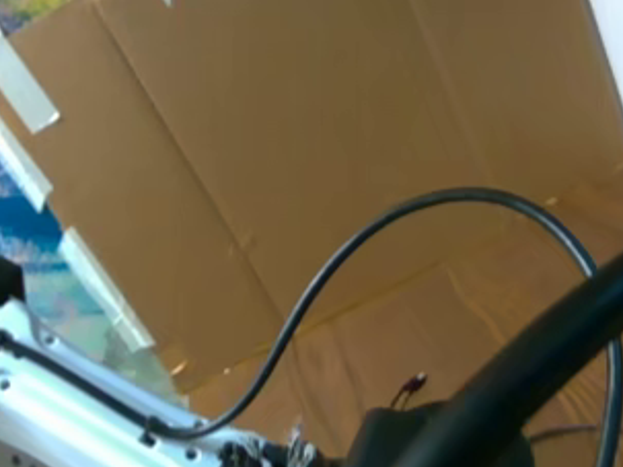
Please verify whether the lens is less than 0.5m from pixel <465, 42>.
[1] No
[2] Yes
1
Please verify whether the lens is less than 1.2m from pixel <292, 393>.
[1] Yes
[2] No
1
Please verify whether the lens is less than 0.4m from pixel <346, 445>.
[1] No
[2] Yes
1
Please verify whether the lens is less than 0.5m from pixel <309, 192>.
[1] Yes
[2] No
2
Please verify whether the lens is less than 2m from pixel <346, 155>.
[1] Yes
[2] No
1
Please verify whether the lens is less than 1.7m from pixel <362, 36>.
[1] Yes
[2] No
1
